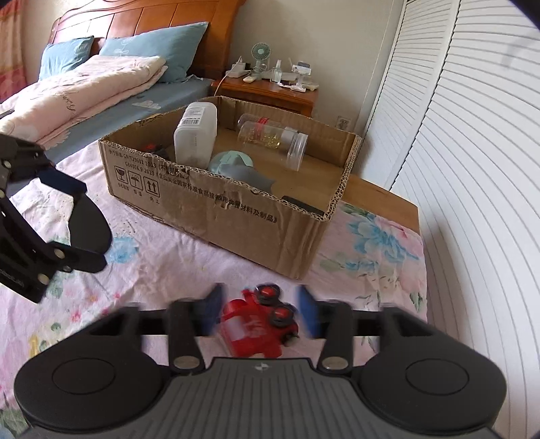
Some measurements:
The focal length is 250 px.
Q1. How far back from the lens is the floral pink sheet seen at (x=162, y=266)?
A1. That's 0.216 m.

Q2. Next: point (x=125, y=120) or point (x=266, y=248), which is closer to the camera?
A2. point (x=266, y=248)

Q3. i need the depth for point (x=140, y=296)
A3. It's 0.190 m away.

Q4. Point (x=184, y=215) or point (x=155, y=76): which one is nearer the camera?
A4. It looks like point (x=184, y=215) is nearer.

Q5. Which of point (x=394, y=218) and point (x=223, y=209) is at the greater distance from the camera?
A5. Point (x=394, y=218).

